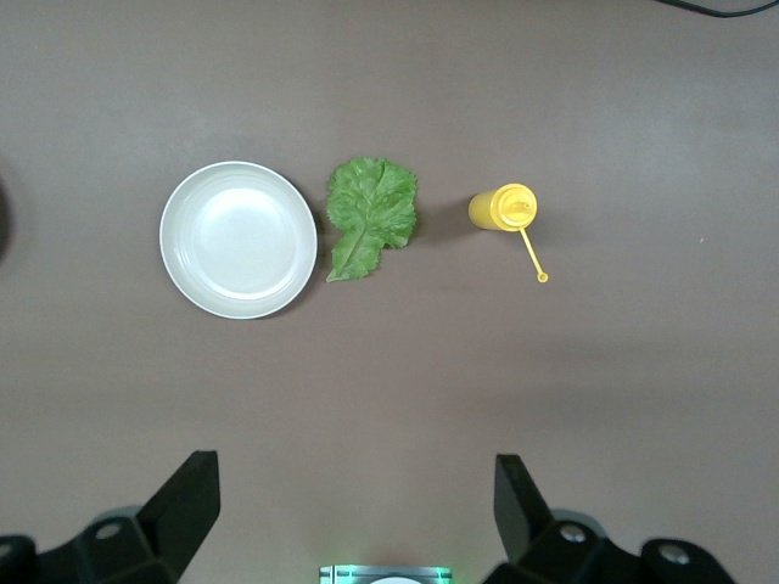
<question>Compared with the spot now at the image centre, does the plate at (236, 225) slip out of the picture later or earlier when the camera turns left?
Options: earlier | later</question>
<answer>later</answer>
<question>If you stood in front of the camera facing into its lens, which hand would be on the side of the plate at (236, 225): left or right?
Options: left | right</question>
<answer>right</answer>
